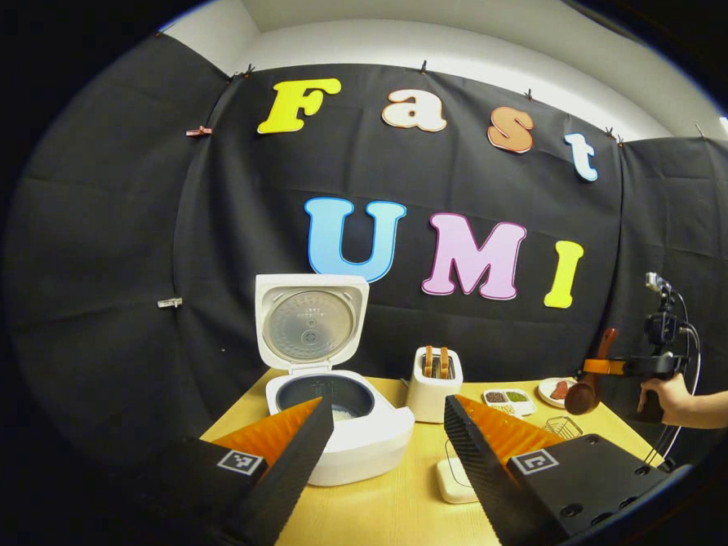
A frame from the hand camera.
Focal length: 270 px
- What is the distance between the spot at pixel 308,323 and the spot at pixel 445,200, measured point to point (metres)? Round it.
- 0.61 m
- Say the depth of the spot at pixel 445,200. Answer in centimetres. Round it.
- 81 cm
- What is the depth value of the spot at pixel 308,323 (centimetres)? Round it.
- 55 cm
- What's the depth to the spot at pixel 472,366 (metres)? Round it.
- 0.86 m
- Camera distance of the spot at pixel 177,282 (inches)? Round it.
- 32 in
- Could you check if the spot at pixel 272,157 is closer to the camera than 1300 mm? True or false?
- true
